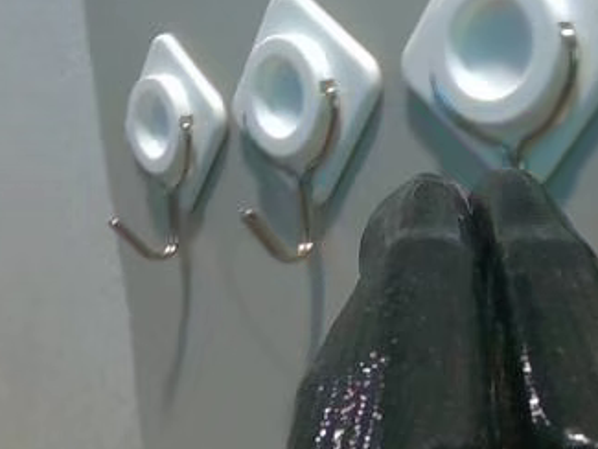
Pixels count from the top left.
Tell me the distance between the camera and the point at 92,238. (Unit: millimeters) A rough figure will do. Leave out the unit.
301
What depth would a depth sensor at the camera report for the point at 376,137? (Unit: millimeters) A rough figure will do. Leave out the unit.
171
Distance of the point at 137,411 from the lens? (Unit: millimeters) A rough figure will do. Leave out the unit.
285
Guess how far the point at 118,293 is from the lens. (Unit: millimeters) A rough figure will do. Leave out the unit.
287
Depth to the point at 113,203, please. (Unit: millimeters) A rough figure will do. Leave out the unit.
282
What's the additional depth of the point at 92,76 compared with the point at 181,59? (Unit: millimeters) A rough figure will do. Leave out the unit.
62
